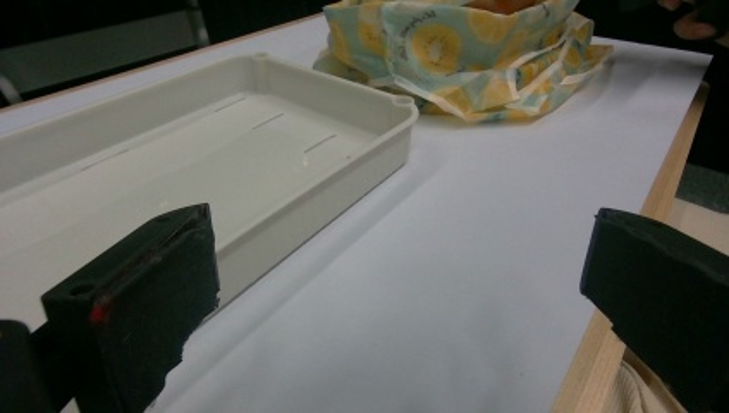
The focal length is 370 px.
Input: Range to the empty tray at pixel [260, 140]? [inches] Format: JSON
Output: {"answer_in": 12}
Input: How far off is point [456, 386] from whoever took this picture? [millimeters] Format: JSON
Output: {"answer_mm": 156}
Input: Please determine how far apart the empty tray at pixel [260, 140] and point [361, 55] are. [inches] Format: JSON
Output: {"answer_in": 5}
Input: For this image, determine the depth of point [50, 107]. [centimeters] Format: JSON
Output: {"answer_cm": 36}
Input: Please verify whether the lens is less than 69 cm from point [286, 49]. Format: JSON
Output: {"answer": true}
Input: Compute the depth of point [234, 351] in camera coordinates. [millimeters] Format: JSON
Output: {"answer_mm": 170}
